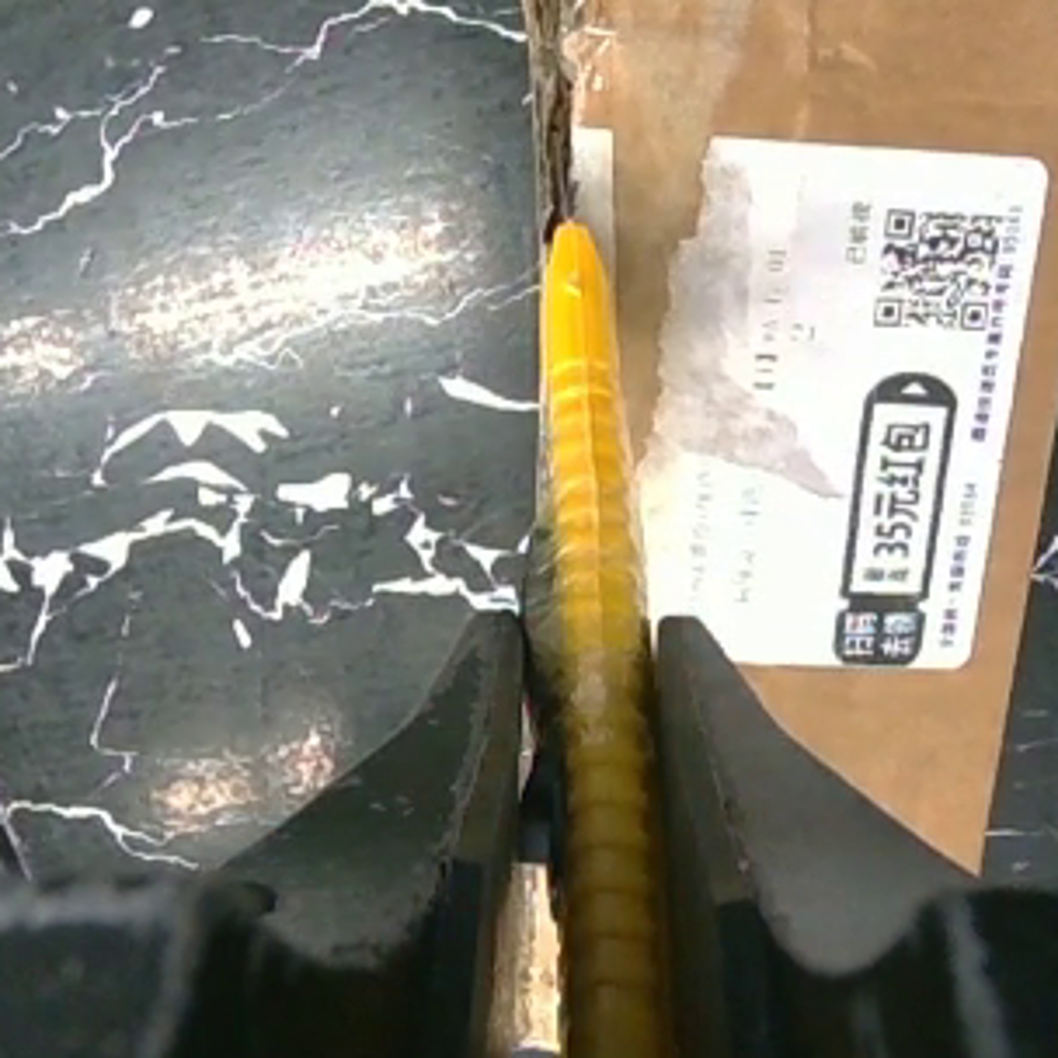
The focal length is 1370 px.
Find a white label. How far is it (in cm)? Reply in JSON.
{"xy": [857, 405], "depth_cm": 18.9}
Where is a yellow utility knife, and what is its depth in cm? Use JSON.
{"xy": [603, 614], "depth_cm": 13.3}
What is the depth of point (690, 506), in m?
0.193
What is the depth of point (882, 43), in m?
0.173
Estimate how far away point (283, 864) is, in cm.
7.8
